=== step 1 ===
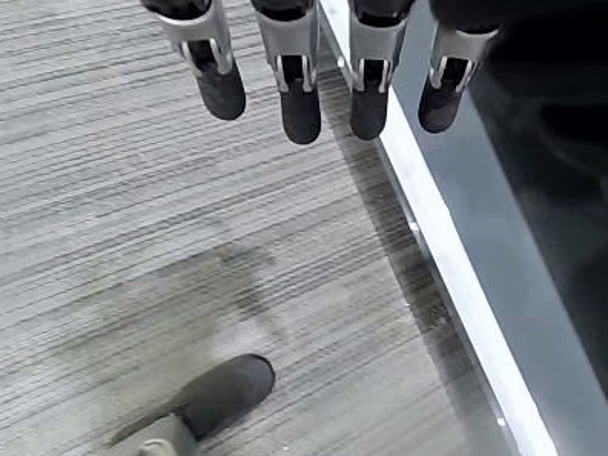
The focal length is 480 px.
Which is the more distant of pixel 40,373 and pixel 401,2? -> pixel 40,373
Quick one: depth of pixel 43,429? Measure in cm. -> 49.9
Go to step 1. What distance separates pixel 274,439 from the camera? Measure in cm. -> 52.4
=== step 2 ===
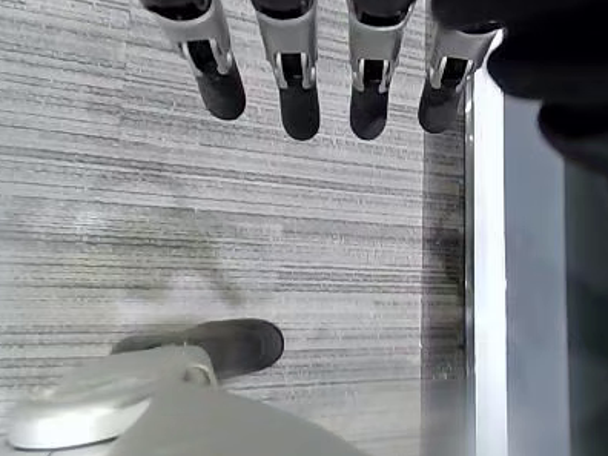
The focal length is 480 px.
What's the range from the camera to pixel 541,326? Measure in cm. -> 46.5
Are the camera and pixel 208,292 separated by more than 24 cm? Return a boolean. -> True
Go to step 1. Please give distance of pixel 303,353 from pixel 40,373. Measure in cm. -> 25.0
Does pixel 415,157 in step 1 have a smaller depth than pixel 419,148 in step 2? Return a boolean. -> True
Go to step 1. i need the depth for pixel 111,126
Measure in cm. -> 53.9
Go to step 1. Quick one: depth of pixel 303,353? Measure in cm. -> 53.7
